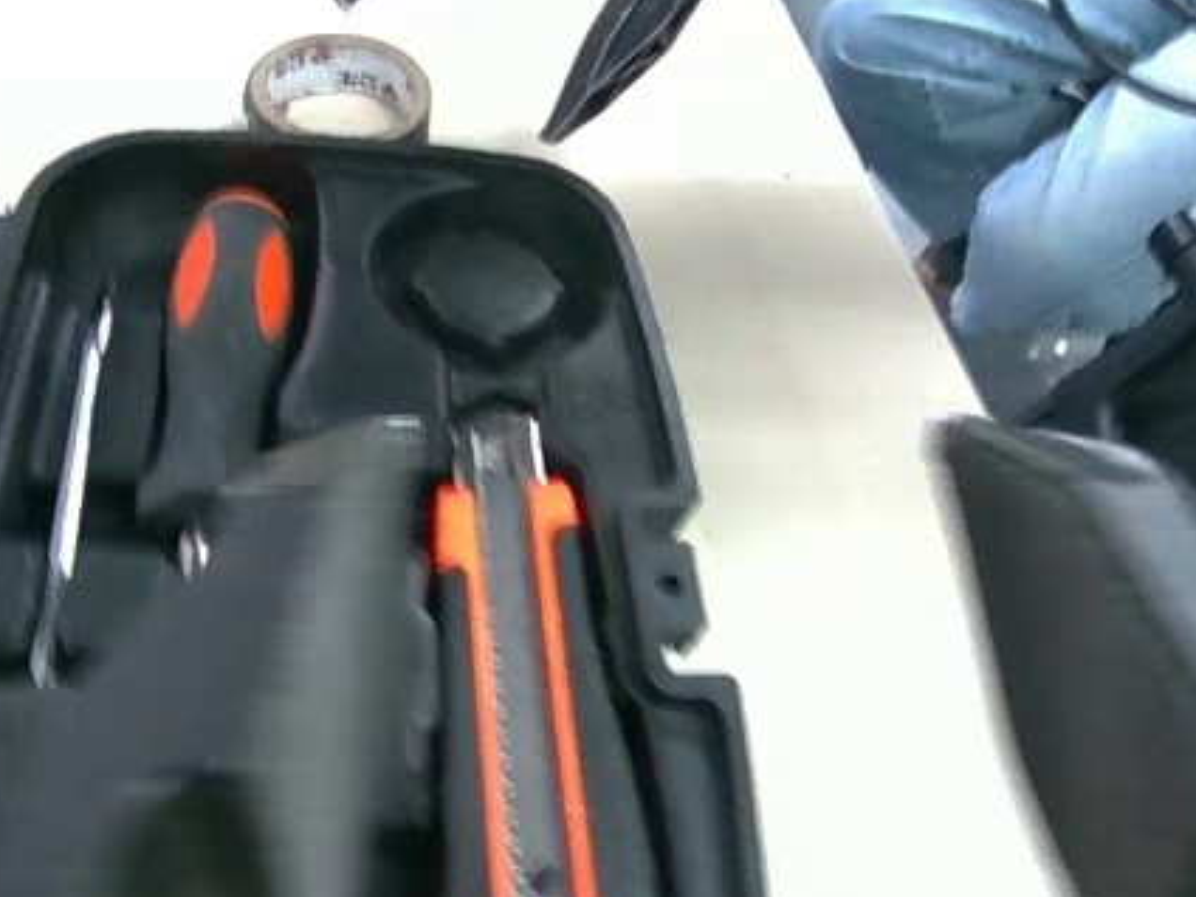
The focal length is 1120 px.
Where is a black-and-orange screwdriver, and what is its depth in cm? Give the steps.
Pixel: (232, 275)
Edges: (165, 372), (268, 387)
Size in the image = √((268 - 165)² + (387 - 372)²) = 104 px
Physical size ≈ 2.1 cm
Depth = focal length · physical size / size in the image = 1120 · 2.1 / 104 = 22.6 cm
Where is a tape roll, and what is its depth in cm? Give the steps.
Pixel: (334, 83)
Edges: (249, 81), (430, 91)
Size in the image = √((430 - 249)² + (91 - 81)²) = 181 px
Physical size ≈ 4.9 cm
Depth = focal length · physical size / size in the image = 1120 · 4.9 / 181 = 30.3 cm
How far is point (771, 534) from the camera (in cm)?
25.7
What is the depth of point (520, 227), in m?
0.28
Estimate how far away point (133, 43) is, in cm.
31.0
